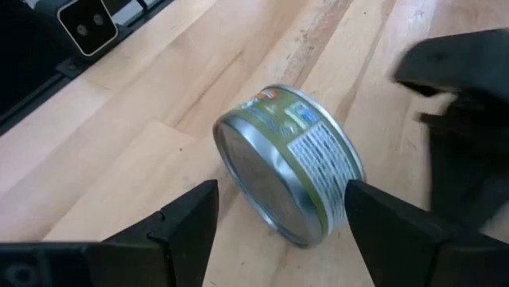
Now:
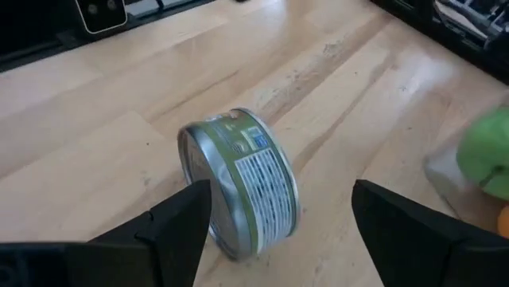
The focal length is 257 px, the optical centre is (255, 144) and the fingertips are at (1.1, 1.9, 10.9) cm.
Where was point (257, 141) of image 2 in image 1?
[305, 117]
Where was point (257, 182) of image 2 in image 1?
[316, 163]
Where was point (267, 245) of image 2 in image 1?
[337, 225]
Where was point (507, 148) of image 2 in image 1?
out of view
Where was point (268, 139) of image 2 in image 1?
[316, 112]
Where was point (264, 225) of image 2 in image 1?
[332, 205]
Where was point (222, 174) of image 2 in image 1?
[277, 162]
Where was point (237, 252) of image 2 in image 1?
[306, 238]
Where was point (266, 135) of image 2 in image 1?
[312, 109]
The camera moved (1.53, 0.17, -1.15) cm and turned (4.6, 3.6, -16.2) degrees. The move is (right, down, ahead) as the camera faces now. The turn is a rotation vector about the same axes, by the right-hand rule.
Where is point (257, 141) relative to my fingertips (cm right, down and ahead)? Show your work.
In image 1: (305, 117)
Lens distortion: small
Corrected for the turn = (305, 117) rotated by (-4.6, -3.6, 16.2) degrees = (291, 150)
Parallax in x = 291 - 257 = 34 px
Pixels from centre = 291 - 255 = 36 px
Depth = (focal length * move right - pixels from centre * move ahead) / parallax = (257 * 1.53 - 36 * (-1.15)) / 34 = (393.21 - (-41.4)) / 34 = 434.61 / 34 = 12.8 cm
Right of the camera = (x - centre x) * depth / focal length = (257 - 255) * 12.8 / 257 = 0.1 cm
Down from the camera = (y - centre y) * depth / focal length = (141 - 144) * 12.8 / 257 = -0.1 cm
Offset = (right, down, depth) - fingertips = (0.1, -0.1, 12.8) - (1.1, 1.9, 10.9) = (-1.0, -2.0, 1.9) cm
Between the fingers? no
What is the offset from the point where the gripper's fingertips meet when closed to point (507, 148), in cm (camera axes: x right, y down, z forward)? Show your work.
In image 1: out of view, so can't triangulate
Estimated depth: about 19.6 cm
Right of the camera: about 19.5 cm
Down from the camera: about 0.3 cm
Offset = (right, down, depth) - fingertips = (19.5, 0.3, 19.6) - (1.1, 1.9, 10.9) = (18.4, -1.6, 8.7) cm
Between the fingers? no
